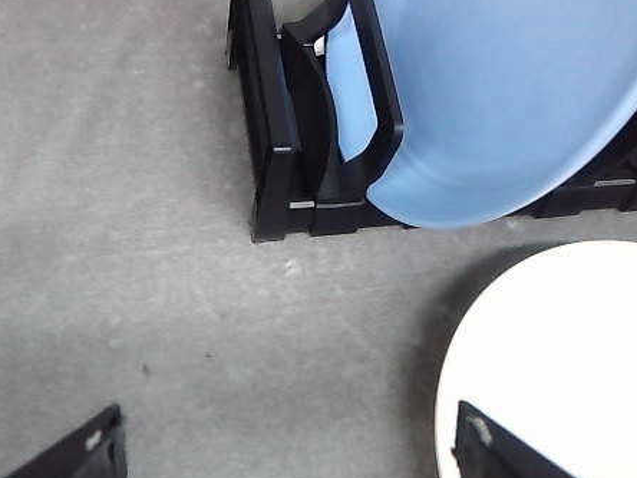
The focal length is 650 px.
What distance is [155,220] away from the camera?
0.32 meters

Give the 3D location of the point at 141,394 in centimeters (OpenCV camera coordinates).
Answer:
(-7.9, 6.9, 28.4)

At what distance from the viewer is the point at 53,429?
27.0 centimetres

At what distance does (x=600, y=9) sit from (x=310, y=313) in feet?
0.57

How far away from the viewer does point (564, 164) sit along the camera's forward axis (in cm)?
23.3

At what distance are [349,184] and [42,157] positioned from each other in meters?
0.15

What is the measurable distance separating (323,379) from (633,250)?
169 millimetres

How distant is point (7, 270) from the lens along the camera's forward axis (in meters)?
0.30

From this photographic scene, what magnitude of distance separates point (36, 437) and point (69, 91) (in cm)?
18.1

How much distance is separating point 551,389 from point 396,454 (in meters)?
0.08

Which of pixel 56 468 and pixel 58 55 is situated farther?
pixel 58 55

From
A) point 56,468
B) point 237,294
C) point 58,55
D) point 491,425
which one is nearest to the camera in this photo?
point 56,468

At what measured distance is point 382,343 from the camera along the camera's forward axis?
0.32 metres

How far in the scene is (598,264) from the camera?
334 mm

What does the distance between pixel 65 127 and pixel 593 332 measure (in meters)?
0.29

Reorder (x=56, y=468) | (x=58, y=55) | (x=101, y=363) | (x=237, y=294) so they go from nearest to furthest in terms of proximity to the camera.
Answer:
(x=56, y=468) < (x=101, y=363) < (x=237, y=294) < (x=58, y=55)

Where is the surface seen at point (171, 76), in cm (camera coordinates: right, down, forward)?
(-8.2, -9.0, 36.3)

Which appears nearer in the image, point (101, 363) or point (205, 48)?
point (101, 363)

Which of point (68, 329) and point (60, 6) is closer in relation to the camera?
point (68, 329)

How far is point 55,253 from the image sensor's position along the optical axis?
305 millimetres

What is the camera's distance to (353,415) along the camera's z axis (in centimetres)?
29.7

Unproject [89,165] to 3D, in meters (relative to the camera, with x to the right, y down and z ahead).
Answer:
(-0.116, -0.037, 0.329)

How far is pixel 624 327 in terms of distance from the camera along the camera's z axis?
0.34 metres
